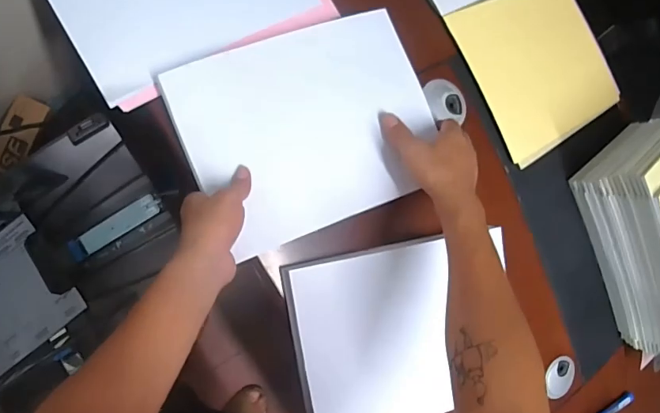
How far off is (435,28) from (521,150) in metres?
0.197

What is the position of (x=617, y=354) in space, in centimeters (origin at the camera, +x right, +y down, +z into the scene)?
(51.1, 23.1, 70.8)

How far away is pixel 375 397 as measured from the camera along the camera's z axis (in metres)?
0.527

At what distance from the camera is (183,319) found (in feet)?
1.232

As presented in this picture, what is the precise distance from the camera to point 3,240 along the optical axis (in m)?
0.725

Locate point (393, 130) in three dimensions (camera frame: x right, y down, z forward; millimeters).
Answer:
(71, -84, 533)

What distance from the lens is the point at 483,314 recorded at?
0.380 meters

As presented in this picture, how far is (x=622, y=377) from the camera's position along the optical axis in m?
0.707

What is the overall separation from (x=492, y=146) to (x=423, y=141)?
0.582 feet

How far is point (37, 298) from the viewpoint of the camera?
28.94 inches

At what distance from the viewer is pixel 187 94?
48.6 cm

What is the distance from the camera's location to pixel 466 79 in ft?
2.014

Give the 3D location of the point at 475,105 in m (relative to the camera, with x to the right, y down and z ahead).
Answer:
(0.196, -0.138, 0.621)

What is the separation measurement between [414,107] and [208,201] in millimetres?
268

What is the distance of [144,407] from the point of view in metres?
0.338
